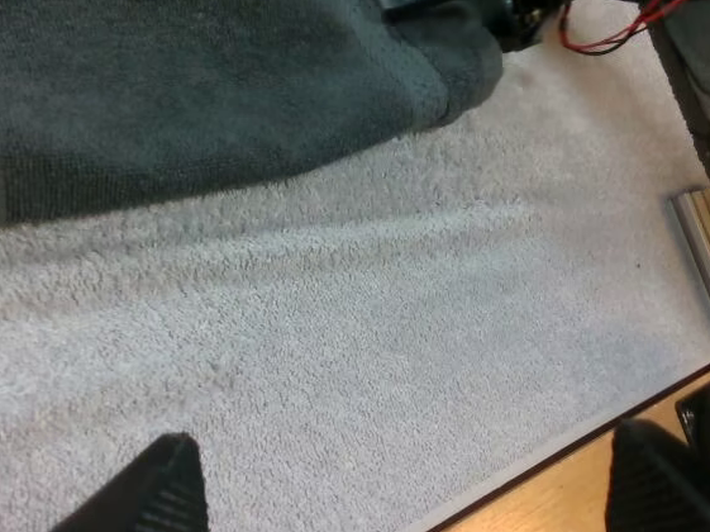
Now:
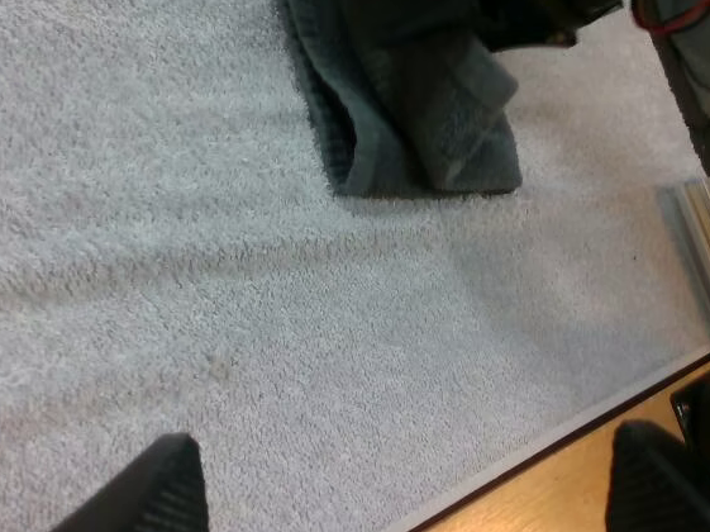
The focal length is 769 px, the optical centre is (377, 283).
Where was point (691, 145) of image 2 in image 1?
[695, 152]
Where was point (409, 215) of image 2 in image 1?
[413, 224]
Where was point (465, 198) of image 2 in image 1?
[467, 206]
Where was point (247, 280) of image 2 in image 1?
[252, 289]
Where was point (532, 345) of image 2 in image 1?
[536, 353]
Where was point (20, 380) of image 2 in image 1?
[26, 390]
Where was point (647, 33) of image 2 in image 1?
[649, 40]
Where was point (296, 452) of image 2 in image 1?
[301, 461]
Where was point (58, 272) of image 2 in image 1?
[64, 282]
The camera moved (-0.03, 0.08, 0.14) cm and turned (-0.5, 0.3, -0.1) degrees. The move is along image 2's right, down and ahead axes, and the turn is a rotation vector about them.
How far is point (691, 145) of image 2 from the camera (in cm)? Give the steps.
Same point in image 1: (695, 152)
Lens distortion: small
With the camera's turn undone = (695, 152) rotated by (0.5, -0.3, 0.1) degrees = (691, 146)
Parallax in y = 146 - 145 = 1 px, too small to triangulate
Depth by eye ≈ 64.5 cm
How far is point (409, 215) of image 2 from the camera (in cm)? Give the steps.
Same point in image 1: (413, 224)
Lens distortion: small
With the camera's turn undone = (413, 224) rotated by (0.5, -0.3, 0.1) degrees = (409, 217)
Parallax in y = 217 - 215 = 2 px, too small to triangulate
Depth by eye ≈ 41.3 cm
